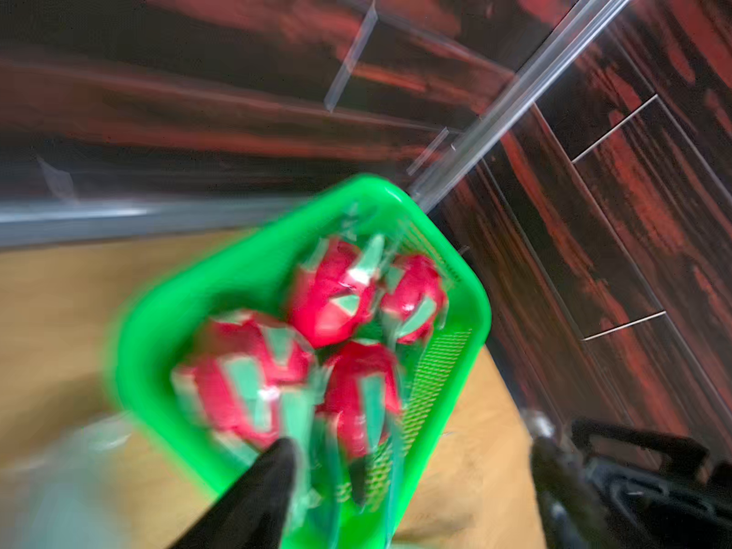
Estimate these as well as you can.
Operator: Follow the gripper's pointing line: does it get within 1.7 inches of the dragon fruit located at (415, 298)? True or false?
Robot: false
Operator: Determine the axial distance between the fingertips and the green basket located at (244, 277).
Robot: 7.3 inches
Operator: How far must I push the gripper forward so the fingertips line up with the dragon fruit located at (415, 298)?
Robot: 10.3 inches
Operator: Does reaching the green basket mean moving the hand left or right?
Robot: left
